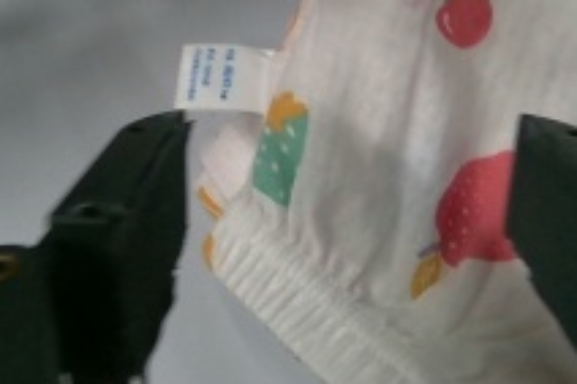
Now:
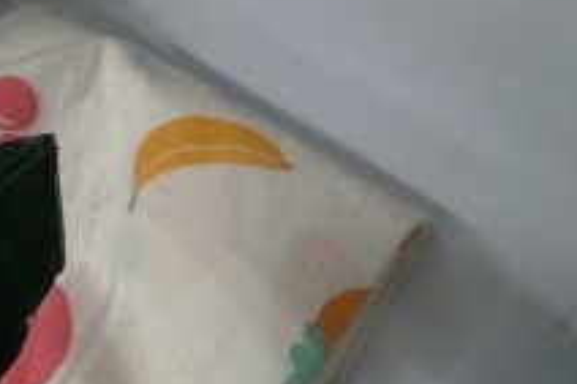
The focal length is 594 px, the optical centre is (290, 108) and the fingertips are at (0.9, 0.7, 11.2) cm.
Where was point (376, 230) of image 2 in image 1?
out of view
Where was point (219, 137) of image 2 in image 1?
out of view
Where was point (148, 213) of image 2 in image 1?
out of view
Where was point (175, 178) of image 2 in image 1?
out of view
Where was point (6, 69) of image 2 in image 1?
out of view
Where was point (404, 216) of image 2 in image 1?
out of view
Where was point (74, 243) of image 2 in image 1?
[520, 113]
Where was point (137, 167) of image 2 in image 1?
out of view
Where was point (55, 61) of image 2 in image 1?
out of view
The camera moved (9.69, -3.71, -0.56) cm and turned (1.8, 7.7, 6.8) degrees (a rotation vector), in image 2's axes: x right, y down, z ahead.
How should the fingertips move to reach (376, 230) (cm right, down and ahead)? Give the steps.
Same point in image 1: out of view, so can't triangulate
Depth by eye: about 12.3 cm
Right of the camera = (x - centre x) * depth / focal length = (376 - 290) * 12.3 / 594 = 1.8 cm
Down from the camera = (y - centre y) * depth / focal length = (230 - 108) * 12.3 / 594 = 2.5 cm
Offset = (right, down, depth) - fingertips = (1.8, 2.5, 12.3) - (0.9, 0.7, 11.2) = (0.9, 1.8, 1.1) cm
Would the fingertips close on that exact spot? no
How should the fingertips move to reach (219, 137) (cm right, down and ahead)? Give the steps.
Same point in image 1: out of view, so can't triangulate
Depth by eye: about 14.4 cm
Right of the camera = (x - centre x) * depth / focal length = (219 - 290) * 14.4 / 594 = -1.7 cm
Down from the camera = (y - centre y) * depth / focal length = (137 - 108) * 14.4 / 594 = 0.7 cm
Offset = (right, down, depth) - fingertips = (-1.7, 0.7, 14.4) - (0.9, 0.7, 11.2) = (-2.6, 0.0, 3.2) cm
Would the fingertips close on that exact spot? no
